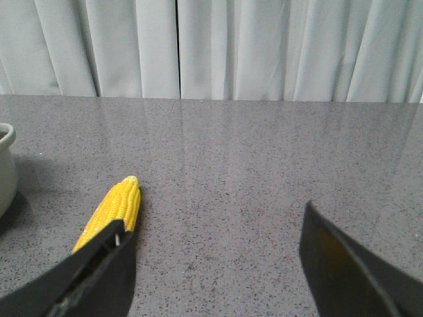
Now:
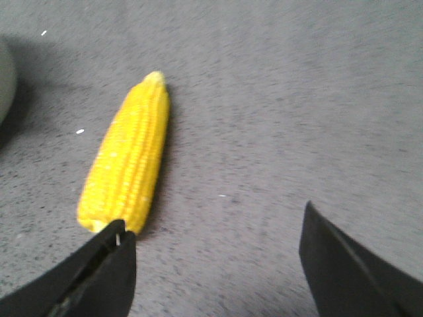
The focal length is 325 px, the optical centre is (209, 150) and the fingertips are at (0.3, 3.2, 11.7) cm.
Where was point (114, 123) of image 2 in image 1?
[97, 210]
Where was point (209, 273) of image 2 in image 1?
out of view
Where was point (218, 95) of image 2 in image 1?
[180, 192]
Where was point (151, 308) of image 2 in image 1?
out of view
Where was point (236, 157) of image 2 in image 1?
[193, 235]
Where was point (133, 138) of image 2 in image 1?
[113, 217]
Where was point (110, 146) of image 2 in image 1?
[94, 224]
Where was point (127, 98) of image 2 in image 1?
[108, 193]
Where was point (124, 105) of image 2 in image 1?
[106, 197]
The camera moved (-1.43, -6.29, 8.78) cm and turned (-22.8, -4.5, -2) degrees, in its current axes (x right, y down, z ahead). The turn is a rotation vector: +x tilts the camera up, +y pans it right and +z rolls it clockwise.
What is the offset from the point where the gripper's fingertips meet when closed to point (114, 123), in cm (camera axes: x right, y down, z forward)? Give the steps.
Match in image 1: (97, 210)
Lens distortion: small
Corrected for the turn = (97, 210) rotated by (22.8, 4.5, 2) degrees = (125, 75)
Parallax in y = 75 − 123 = -48 px
Pixels from centre = 75 − 150 = -75 px
Depth = (focal length × move down − pixels from centre × move ahead) ÷ parallax = (325 × (-6.29) − (-75) × 8.78) ÷ (-48) = (-2044.25 − (-658.5)) ÷ (-48) = -1385.75 ÷ (-48) = 28.9 cm
Right of the camera = (x − centre x) × depth ÷ focal length = (114 − 209) × 28.9 ÷ 325 = -8.4 cm
Down from the camera = (y − centre y) × depth ÷ focal length = (123 − 150) × 28.9 ÷ 325 = -2.4 cm
From the fingertips = (right, down, depth) − fingertips = (-8.4, -2.4, 28.9) − (0.3, 3.2, 11.7) = (-8.7, -5.6, 17.2) cm
Between the fingers? no
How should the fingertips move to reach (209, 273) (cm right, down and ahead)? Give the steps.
Match in image 1: out of view, so can't triangulate
Depth ≈ 24.8 cm
Right of the camera = (x − centre x) × depth ÷ focal length = (209 − 209) × 24.8 ÷ 325 = 0.0 cm
Down from the camera = (y − centre y) × depth ÷ focal length = (273 − 150) × 24.8 ÷ 325 = 9.4 cm
From the fingertips = (right, down, depth) − fingertips = (0.0, 9.4, 24.8) − (0.3, 3.2, 11.7) = (-0.3, 6.2, 13.1) cm
Between the fingers? no
